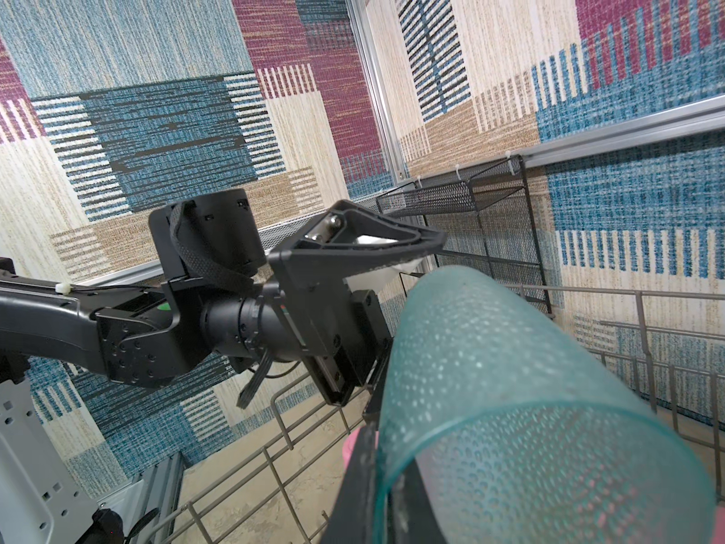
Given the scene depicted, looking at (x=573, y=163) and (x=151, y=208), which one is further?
(x=151, y=208)

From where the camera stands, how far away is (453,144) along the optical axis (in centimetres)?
65.5

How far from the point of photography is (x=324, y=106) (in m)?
0.778

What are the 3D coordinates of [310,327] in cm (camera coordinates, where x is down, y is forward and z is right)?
(2.9, 17.5, -2.9)

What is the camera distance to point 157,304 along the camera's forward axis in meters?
0.262

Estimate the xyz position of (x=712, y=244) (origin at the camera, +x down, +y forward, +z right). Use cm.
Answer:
(-3.2, 34.5, 42.7)

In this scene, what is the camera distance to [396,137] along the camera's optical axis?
0.826 m

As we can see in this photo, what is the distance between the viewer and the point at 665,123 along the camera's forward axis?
0.321 metres

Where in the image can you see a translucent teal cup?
(515, 400)

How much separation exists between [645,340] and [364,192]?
0.679 m

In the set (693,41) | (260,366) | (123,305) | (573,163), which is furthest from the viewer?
(573,163)

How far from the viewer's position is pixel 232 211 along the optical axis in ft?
0.741

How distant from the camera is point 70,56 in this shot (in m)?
0.585

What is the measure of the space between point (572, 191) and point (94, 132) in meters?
0.868

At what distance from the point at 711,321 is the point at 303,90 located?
85.4 cm

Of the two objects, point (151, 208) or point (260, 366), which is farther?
point (151, 208)

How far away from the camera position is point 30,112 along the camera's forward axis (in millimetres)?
574

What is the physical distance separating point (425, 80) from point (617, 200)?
447 mm
